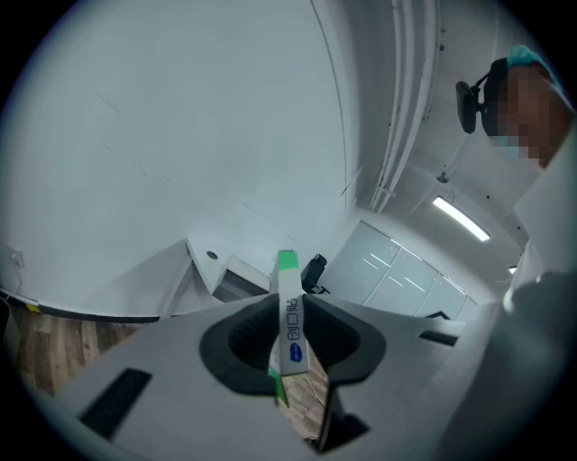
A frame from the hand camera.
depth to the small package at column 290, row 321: 10.5 cm
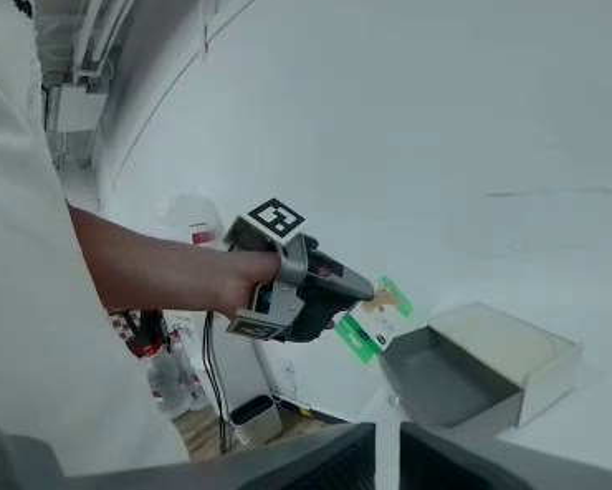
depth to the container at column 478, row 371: 21.7 cm
